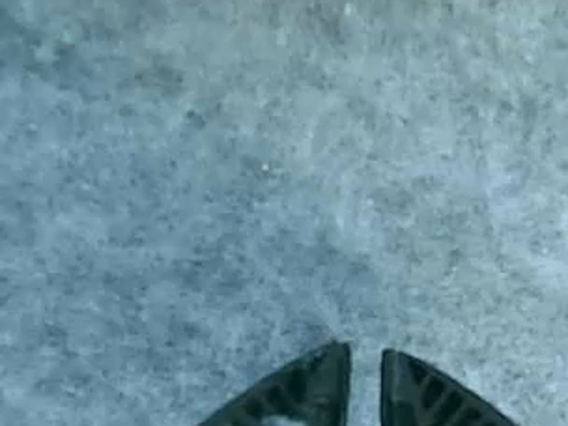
How far away from the viewer does point (423, 0) sit (centimeters)? Leave out the unit. 13.7
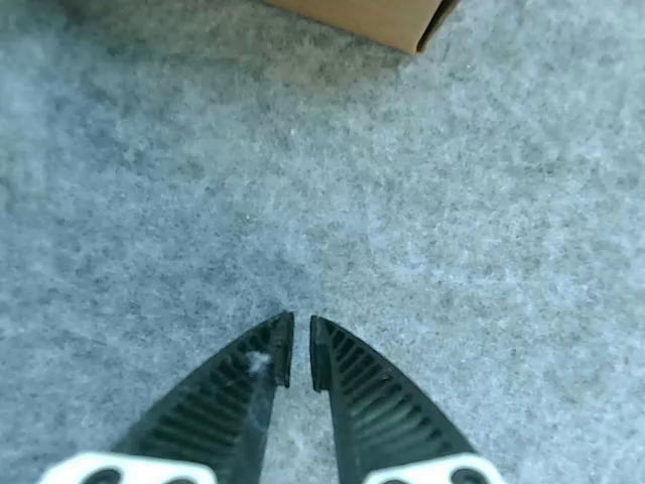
How far away from the viewer does point (509, 465) sit (centimeters)? Leave out the unit. 13.6
